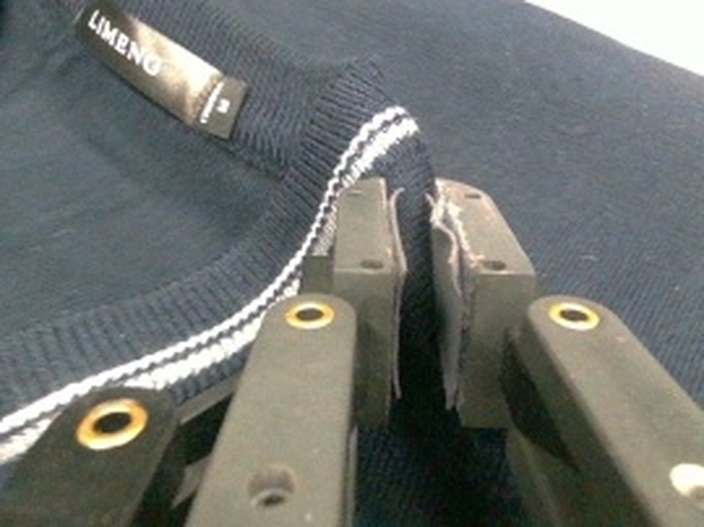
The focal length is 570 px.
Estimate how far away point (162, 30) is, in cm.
16.5
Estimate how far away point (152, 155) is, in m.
0.163
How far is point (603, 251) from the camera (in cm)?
15.8
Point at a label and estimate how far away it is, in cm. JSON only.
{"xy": [202, 95], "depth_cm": 15.2}
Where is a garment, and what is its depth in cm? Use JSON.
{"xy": [63, 243], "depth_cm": 14.7}
